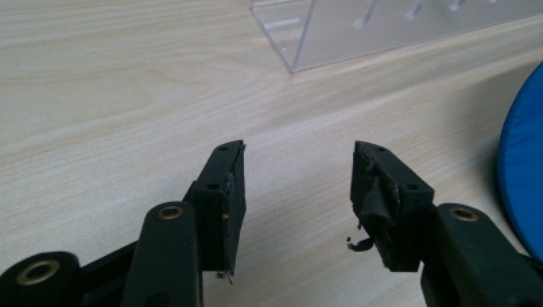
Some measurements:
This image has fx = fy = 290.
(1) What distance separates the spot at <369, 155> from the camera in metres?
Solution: about 0.092 m
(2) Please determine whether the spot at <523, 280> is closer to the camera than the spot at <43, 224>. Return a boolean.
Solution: true
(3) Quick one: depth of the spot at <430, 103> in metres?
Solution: about 0.183 m
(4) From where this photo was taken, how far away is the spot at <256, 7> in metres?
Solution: about 0.199 m
